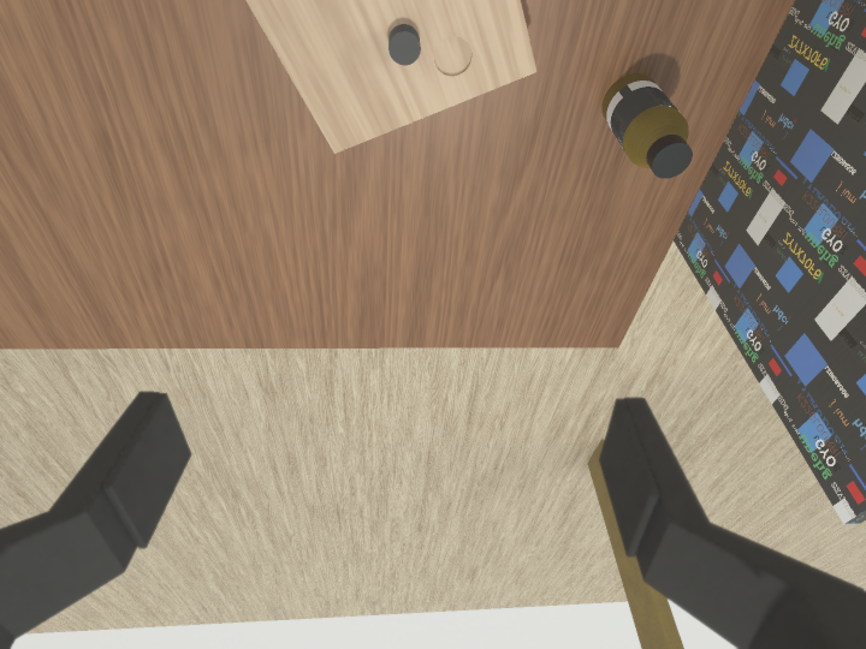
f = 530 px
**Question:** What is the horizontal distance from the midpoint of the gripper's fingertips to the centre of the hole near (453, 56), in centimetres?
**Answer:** 7.1

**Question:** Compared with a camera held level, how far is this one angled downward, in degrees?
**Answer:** 43

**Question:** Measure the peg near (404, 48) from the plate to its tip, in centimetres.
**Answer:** 1.4

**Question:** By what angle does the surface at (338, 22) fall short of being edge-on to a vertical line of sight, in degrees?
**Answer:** 90

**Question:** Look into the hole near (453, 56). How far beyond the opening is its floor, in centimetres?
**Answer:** 0.3

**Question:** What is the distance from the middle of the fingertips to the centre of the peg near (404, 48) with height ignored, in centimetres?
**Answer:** 4.4

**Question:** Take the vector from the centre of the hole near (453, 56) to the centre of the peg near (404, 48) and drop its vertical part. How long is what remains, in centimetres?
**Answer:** 3.6

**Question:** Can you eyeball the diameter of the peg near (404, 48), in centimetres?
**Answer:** 2.2

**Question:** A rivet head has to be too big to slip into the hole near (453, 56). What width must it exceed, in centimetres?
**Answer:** 2.7

